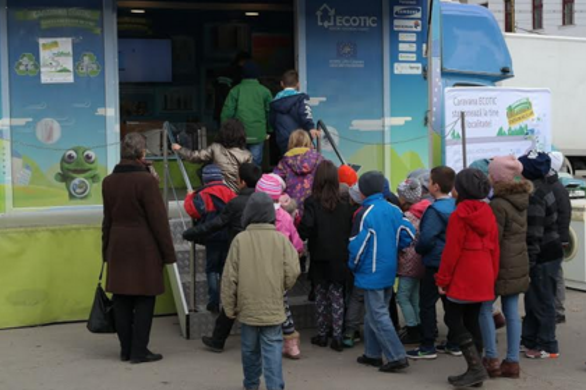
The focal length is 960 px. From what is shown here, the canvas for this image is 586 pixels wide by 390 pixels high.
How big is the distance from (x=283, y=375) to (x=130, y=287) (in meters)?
1.41

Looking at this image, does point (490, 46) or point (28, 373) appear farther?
point (490, 46)

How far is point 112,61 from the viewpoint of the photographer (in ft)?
33.7

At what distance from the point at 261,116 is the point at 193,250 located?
7.37ft

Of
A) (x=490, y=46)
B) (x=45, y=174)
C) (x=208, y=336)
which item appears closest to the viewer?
(x=208, y=336)

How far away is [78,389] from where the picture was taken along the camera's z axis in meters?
6.99

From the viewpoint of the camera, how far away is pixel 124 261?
7.67 metres

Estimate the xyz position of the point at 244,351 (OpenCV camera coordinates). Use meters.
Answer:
(-0.33, 1.08, 6.69)

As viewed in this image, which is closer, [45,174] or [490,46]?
[45,174]

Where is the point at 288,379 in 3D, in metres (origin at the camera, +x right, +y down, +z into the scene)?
(-0.04, 1.39, 7.26)

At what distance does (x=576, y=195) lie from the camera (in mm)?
12661

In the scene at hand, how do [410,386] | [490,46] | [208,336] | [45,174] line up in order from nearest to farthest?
[410,386] < [208,336] < [45,174] < [490,46]

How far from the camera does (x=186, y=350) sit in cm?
820

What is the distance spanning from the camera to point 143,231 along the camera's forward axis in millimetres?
7755

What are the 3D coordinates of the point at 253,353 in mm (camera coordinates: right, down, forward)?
(-274, 1093, 6677)

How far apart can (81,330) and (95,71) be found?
2882 millimetres

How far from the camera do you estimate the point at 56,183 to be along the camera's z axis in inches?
398

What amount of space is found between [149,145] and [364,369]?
4668mm

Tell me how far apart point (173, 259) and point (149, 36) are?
5.82 meters

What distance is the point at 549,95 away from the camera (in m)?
11.9

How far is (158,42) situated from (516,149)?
4.98 meters

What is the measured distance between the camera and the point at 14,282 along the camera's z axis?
8.86 meters

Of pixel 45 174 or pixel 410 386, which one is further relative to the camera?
pixel 45 174
